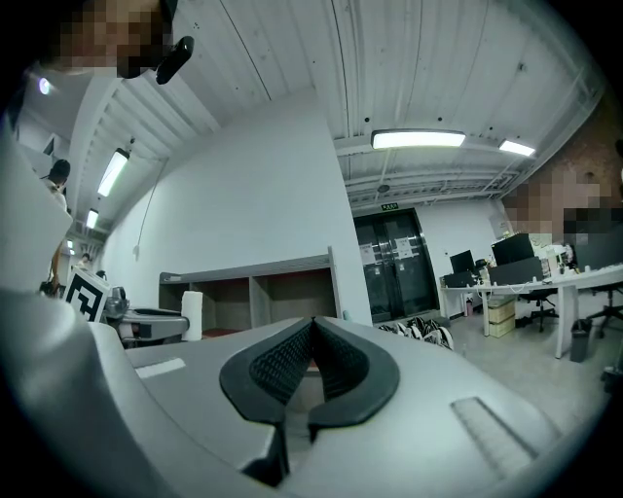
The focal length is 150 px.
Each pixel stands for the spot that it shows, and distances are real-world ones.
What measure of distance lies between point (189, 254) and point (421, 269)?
3.662 meters

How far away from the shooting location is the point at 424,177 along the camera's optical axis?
2.136m

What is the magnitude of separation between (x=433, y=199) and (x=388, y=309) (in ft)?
8.849

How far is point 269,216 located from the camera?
2.022 feet

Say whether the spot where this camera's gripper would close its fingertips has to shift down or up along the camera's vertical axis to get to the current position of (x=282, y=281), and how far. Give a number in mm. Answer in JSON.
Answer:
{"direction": "down", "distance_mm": 80}

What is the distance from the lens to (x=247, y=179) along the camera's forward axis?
2.356 ft

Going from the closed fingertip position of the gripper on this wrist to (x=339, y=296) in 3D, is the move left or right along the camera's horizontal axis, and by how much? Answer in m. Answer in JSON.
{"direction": "right", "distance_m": 0.073}

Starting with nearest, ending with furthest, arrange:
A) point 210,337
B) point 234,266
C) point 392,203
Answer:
1. point 210,337
2. point 234,266
3. point 392,203

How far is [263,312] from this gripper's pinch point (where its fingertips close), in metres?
0.401

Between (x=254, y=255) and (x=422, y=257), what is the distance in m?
3.441

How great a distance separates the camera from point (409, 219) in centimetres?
307.0

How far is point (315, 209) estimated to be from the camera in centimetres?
57.9

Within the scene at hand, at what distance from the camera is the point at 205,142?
1.050 m

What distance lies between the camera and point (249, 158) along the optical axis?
30.52 inches

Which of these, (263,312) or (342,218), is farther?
(342,218)

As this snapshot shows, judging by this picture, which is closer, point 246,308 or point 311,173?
point 246,308

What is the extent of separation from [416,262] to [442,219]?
1297mm

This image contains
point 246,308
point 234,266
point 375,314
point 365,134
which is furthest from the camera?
point 375,314

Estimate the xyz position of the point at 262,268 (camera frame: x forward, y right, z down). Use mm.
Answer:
(549, -199, 91)

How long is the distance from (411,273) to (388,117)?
111.91 inches

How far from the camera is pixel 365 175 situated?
223.7 cm

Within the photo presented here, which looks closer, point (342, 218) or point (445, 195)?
point (342, 218)

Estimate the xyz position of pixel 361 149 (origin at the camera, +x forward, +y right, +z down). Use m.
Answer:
(1.546, 0.583, -1.169)

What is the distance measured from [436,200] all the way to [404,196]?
94.0cm

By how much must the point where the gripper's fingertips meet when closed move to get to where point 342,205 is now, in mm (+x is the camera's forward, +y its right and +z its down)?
(455, 120, -211)

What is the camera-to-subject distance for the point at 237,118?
3.466 ft

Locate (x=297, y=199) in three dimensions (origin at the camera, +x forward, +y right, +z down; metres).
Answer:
(0.610, -0.069, -0.196)
